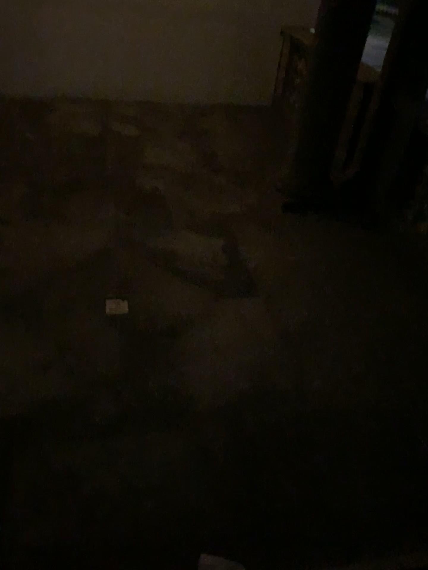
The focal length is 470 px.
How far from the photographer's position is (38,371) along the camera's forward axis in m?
2.52

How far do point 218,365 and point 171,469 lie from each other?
27.6 inches

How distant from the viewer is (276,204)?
4359 mm

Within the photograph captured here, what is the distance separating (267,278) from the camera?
341 centimetres

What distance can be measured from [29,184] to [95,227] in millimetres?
940

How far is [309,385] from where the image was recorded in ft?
8.68

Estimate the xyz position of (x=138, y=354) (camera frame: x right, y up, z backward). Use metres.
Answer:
(-0.43, -0.43, -2.70)

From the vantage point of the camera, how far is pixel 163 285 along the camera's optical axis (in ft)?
10.6

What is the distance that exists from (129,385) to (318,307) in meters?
1.41

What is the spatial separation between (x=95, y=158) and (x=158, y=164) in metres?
0.63

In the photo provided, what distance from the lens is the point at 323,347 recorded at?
9.52ft

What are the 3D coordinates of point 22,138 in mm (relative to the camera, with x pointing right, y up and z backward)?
(-1997, 1475, -4930)

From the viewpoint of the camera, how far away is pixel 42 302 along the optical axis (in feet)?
9.69

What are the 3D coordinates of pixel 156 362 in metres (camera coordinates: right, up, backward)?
(-0.32, -0.48, -2.66)

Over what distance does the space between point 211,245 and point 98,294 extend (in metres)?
1.03

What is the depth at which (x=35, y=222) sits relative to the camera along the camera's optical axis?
146 inches

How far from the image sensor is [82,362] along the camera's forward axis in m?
2.60
